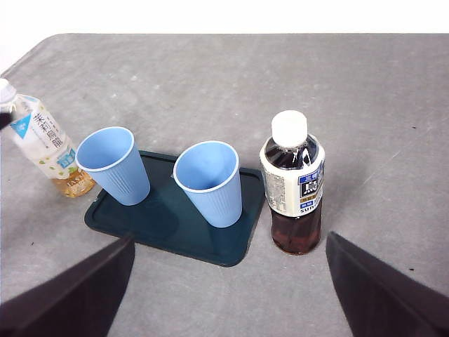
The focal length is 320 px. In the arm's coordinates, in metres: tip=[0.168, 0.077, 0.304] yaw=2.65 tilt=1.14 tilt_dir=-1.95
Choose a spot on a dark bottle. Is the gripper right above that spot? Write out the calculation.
Dark bottle: at (295, 190)
Going straight down, the gripper lands: below the picture
Offset right in the picture ≈ 0.032 m
Offset up in the picture ≈ 0.129 m
Picture right, in the arm's axes = (cos(yaw), sin(yaw)) = (cos(2.65), sin(2.65)) = (-0.882, 0.472)
Picture up, in the arm's axes = (-sin(yaw), cos(yaw)) = (-0.472, -0.882)
Move = offset right * picture right + offset up * picture up = 0.032 * (-0.882, 0.472) + 0.129 * (-0.472, -0.882) = (-0.089, -0.099) m
Goal = tip + move = (0.168, 0.077) + (-0.089, -0.099) = (0.079, -0.022) m
Distance to move = sqrt((-0.089)^2 + (-0.099)^2) = 0.133 m
Lined up (within 0.02 m)? 0.133 >= 0.02, so no
